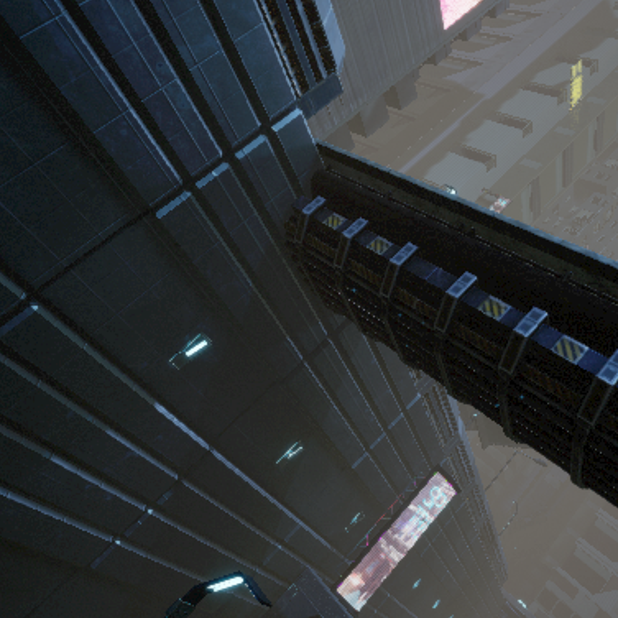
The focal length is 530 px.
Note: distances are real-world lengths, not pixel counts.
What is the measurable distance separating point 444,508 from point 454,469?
206cm

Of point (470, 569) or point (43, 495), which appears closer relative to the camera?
point (43, 495)

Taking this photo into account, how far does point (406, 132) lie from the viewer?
56.1 m

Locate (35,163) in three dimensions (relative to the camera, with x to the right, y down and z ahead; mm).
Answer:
(-4081, -2228, 8647)

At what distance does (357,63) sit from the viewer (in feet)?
80.0

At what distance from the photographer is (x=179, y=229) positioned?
10.3 meters

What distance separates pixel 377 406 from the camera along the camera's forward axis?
17.6 metres

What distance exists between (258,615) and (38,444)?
11.9 m

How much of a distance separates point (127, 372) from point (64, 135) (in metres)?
4.97

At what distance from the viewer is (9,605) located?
12361 millimetres

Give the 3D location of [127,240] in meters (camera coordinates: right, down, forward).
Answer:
(-3.20, -1.25, 10.07)

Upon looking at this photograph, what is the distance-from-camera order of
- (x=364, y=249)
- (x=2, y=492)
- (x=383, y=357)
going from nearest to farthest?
(x=364, y=249) < (x=2, y=492) < (x=383, y=357)

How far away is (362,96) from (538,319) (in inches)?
824

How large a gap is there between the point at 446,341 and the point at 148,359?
20.6ft

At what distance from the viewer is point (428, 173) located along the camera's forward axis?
5060 cm

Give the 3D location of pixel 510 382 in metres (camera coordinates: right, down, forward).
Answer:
(3.16, 1.14, 7.85)

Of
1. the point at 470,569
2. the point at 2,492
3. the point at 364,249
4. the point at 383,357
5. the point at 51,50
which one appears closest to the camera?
the point at 51,50

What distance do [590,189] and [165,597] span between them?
72293 millimetres

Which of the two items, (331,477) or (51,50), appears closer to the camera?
(51,50)

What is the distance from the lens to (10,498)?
35.7 ft

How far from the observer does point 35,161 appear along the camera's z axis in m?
8.64

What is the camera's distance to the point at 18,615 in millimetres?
12655

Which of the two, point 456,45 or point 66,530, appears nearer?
point 66,530
